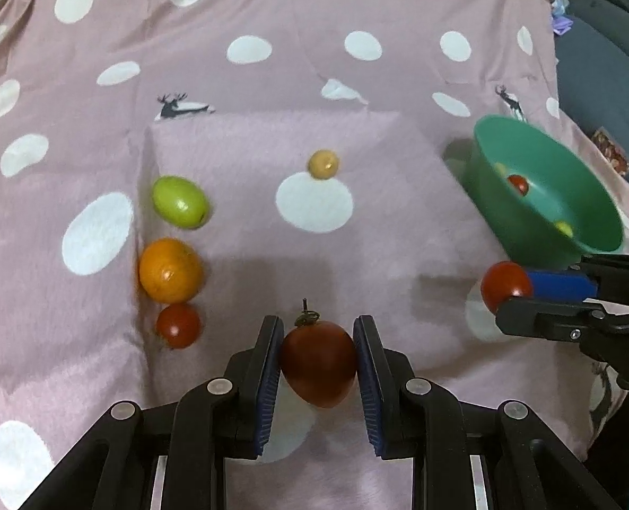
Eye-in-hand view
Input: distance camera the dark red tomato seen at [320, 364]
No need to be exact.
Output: Its depth is about 10 cm.
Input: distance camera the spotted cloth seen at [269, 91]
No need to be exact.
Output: Its depth is about 37 cm.
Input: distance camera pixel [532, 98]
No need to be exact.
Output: Its depth is about 53 cm.
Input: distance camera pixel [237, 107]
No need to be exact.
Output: Its depth is about 34 cm.
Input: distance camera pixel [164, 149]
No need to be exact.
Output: Its depth is about 26 cm.
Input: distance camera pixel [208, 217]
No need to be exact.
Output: Its depth is about 25 cm.
